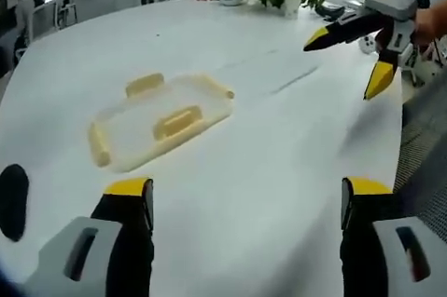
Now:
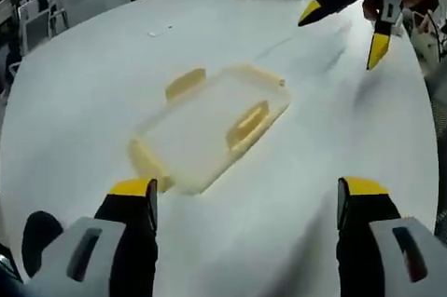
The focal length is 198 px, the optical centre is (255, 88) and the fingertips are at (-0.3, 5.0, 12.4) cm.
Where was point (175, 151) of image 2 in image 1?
[120, 138]
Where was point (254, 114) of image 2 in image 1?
[182, 115]
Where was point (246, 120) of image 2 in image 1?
[172, 119]
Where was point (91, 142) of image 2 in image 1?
[65, 122]
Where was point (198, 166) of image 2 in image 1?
[132, 152]
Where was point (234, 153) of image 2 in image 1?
[161, 146]
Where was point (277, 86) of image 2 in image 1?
[224, 97]
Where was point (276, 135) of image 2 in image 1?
[205, 139]
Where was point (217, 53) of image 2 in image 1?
[194, 62]
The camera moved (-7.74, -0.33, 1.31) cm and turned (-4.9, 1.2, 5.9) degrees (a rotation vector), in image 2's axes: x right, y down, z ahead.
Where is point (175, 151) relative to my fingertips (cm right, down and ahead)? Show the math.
In image 1: (120, 138)
Lens distortion: too large to triangulate
Depth by eye: about 17.9 cm
Right of the camera: about -8.0 cm
Down from the camera: about 6.2 cm
Offset = (right, down, depth) - fingertips = (-8.0, 6.2, 17.9) - (-0.3, 5.0, 12.4) = (-7.7, 1.2, 5.5) cm
If I closed now, would that point be between the fingertips? no
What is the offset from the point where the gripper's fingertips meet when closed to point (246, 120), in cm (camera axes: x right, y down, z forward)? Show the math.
In image 1: (172, 119)
Lens distortion: too large to triangulate
Depth by eye: about 17.5 cm
Right of the camera = (x - centre x) * depth / focal length = (246 - 255) * 17.5 / 198 = -0.8 cm
Down from the camera = (y - centre y) * depth / focal length = (120 - 88) * 17.5 / 198 = 2.8 cm
Offset = (right, down, depth) - fingertips = (-0.8, 2.8, 17.5) - (-0.3, 5.0, 12.4) = (-0.5, -2.2, 5.1) cm
If I closed now, would that point be between the fingertips? no
